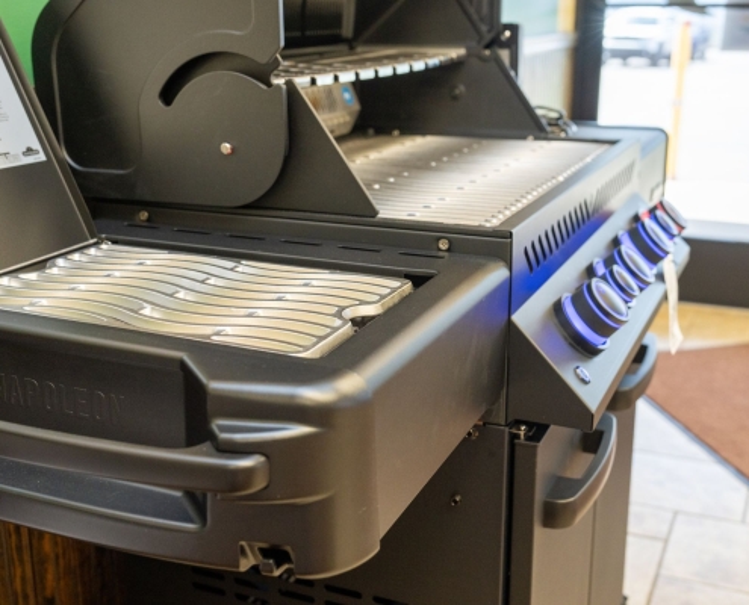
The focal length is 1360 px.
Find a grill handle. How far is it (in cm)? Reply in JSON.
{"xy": [589, 484], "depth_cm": 171.5}
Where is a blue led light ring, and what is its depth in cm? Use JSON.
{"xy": [581, 324], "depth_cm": 164.8}
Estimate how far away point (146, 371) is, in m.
1.345
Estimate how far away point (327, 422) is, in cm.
126.2
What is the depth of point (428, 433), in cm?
141.3
